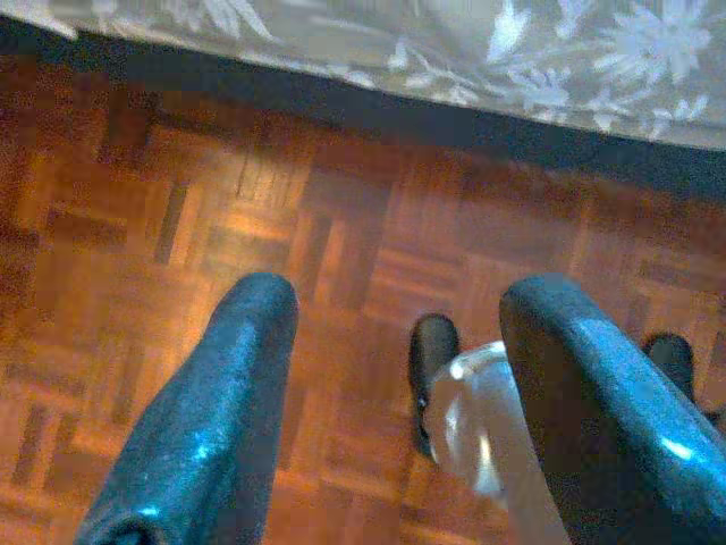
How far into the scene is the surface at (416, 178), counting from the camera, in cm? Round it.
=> Approximately 68 cm
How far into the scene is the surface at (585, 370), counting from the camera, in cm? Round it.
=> Approximately 7 cm
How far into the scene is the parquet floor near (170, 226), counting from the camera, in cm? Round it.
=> Approximately 72 cm
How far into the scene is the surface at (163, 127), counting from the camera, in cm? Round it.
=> Approximately 71 cm
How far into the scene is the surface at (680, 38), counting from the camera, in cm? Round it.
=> Approximately 33 cm
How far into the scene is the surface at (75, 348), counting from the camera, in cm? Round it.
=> Approximately 74 cm
